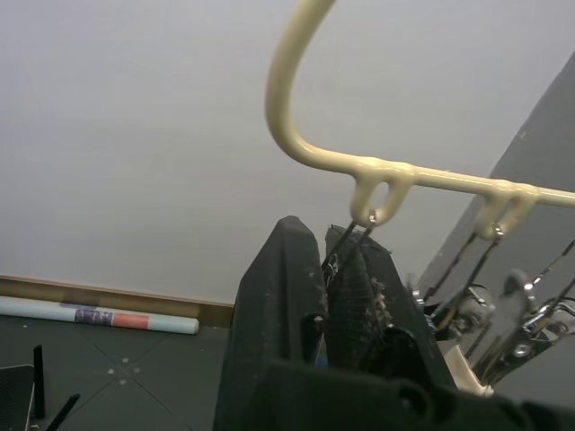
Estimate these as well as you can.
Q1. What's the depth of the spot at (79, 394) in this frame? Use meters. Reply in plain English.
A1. In camera coordinates, the spot at (79, 394) has a depth of 0.732 meters.

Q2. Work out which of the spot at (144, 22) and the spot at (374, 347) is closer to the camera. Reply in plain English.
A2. Weighing the spot at (144, 22) against the spot at (374, 347) for camera distance, the nearer is the spot at (374, 347).

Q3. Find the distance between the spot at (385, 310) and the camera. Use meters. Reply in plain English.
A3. In camera coordinates, the spot at (385, 310) has a depth of 0.067 meters.

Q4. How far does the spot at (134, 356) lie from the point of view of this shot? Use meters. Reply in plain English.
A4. Relative to the camera, the spot at (134, 356) sits at a depth of 0.829 meters.

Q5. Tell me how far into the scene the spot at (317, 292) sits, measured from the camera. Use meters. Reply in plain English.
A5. From the lens, the spot at (317, 292) is about 0.067 meters away.

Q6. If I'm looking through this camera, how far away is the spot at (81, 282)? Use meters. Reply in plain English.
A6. The camera's distance to the spot at (81, 282) comes out to 0.822 meters.

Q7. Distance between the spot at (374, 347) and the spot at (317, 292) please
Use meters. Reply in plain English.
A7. Measured point to point, the spot at (374, 347) and the spot at (317, 292) are 0.015 meters apart.

